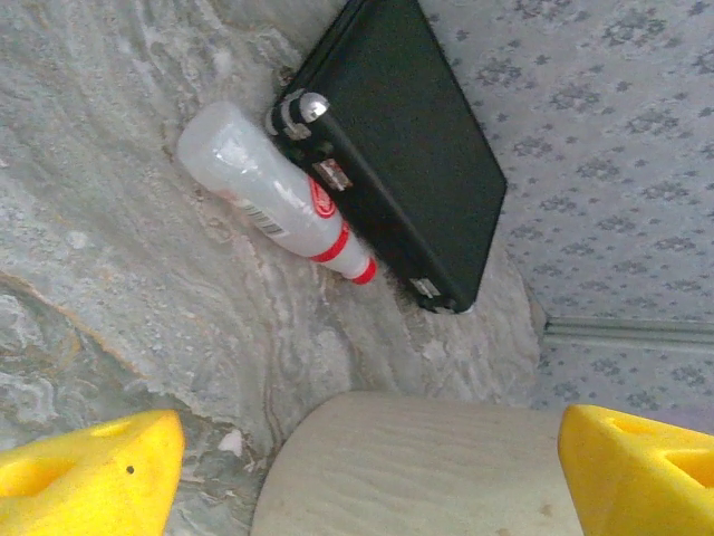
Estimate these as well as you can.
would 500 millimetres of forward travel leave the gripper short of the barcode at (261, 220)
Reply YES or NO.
NO
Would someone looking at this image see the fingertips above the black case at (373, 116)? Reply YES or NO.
NO
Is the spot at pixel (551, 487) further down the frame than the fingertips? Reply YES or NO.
YES
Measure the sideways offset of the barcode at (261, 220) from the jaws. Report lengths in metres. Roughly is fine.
left by 0.08 metres
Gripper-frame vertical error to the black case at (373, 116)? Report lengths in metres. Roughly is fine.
up by 0.03 metres
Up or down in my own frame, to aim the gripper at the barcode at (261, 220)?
down
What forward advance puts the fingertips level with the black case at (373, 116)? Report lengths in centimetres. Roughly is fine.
31 centimetres
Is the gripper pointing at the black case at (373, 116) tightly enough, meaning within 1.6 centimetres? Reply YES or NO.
NO
